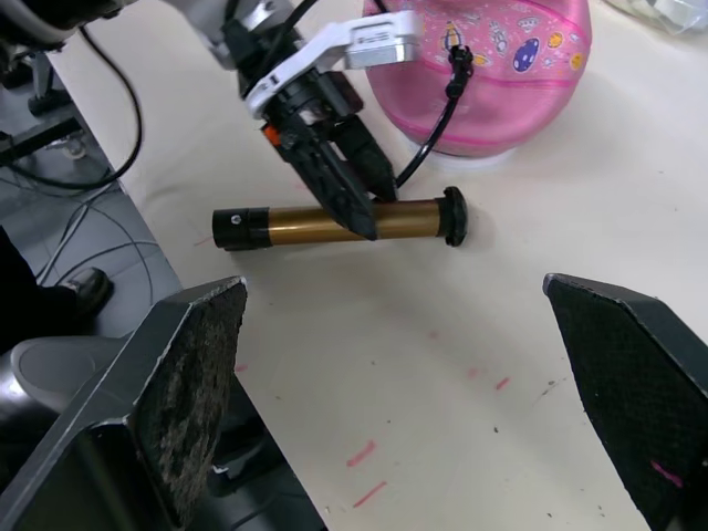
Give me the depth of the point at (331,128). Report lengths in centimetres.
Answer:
29 centimetres
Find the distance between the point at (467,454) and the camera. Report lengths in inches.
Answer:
10 inches
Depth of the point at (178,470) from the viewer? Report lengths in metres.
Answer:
0.07 metres
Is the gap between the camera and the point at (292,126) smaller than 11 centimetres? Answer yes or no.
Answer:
No
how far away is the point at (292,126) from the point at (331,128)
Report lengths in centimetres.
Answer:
4 centimetres
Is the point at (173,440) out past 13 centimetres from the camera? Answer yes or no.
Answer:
No
